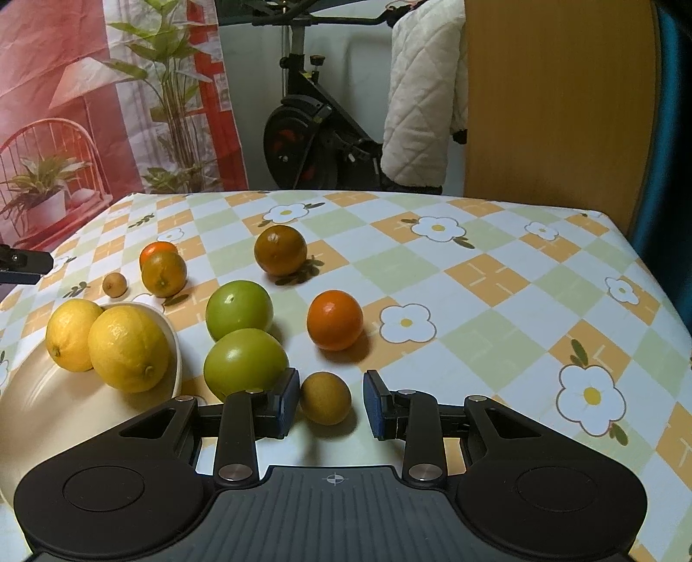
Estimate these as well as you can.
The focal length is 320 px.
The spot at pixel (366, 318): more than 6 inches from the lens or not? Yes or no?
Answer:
Yes.
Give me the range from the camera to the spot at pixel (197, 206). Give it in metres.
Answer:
About 0.442 metres.
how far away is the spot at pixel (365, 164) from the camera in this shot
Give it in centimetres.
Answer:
That's 96.7 centimetres.
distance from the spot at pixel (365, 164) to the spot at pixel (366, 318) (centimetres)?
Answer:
It comes to 87.0 centimetres.
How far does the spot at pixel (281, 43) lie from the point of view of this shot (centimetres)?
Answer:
The depth is 120.0 centimetres.
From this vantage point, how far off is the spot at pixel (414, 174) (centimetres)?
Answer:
It's about 69.6 centimetres away.
